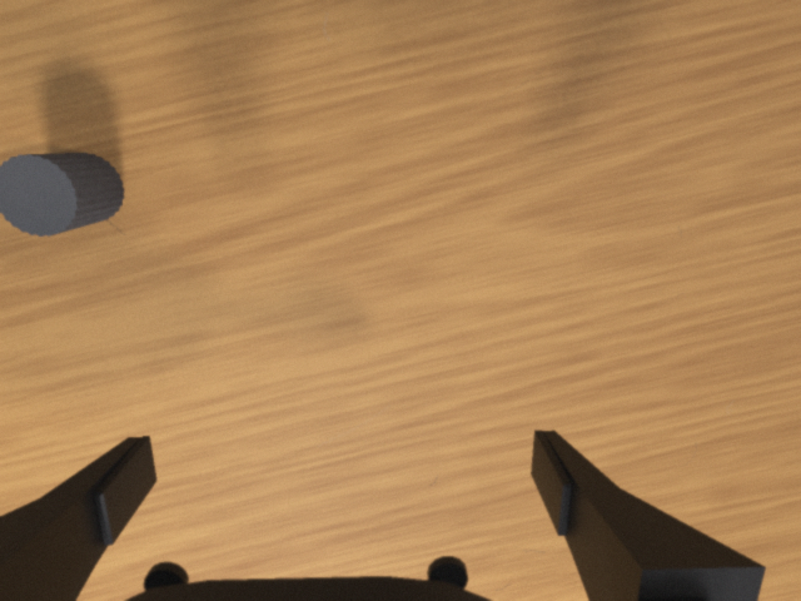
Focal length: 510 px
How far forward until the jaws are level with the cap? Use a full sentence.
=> Moving straight along its axis, the tool tip reaches the level of the cap after 0.044 m.
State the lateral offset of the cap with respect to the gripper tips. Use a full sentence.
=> The TCP must translate sideways to align with the cap, by 0.080 m to the left.
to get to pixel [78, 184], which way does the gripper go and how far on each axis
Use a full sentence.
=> I can touch pixel [78, 184] with my fingertips by moving 0.076 m to the left, 0.057 m up and 0.047 m forward.
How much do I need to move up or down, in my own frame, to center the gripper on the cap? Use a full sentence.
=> In tool coordinates, the vertical delta from the gripper's pointing axis to the cap is 0.055 m up.
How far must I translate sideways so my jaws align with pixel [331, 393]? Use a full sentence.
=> The lateral move that lines the hand up with pixel [331, 393] is 0.012 m to the left.
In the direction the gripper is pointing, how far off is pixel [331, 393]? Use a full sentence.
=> Looking down the gripper's axis, the fingertips are behind pixel [331, 393] by 0.075 m.
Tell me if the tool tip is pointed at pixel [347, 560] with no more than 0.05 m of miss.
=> no
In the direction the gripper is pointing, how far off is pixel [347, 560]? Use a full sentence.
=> Measured along the approach axis, the fingertips are short of pixel [347, 560] by 0.075 m.
